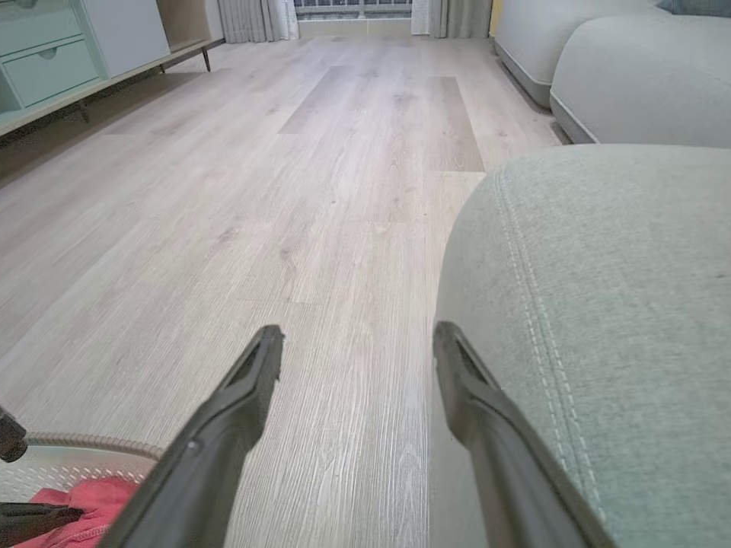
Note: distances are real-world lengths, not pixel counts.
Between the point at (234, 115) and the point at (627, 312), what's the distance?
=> about 171.8 centimeters
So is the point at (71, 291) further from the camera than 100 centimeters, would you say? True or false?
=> false
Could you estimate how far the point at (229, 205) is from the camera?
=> about 100.8 centimeters
